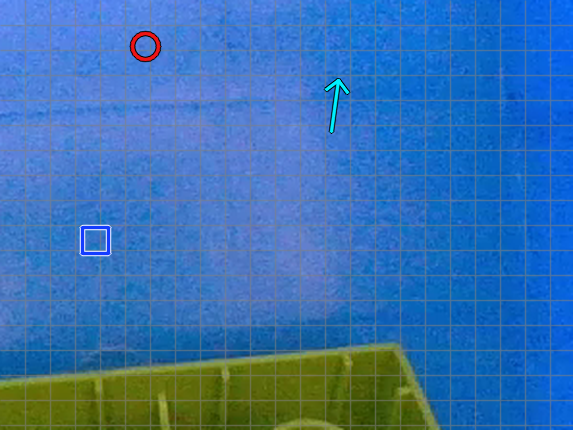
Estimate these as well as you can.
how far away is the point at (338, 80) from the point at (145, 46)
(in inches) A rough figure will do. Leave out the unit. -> 1
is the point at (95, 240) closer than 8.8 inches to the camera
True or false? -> True
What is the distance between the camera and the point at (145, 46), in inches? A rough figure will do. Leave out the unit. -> 4
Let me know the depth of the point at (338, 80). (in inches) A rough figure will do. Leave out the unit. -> 4
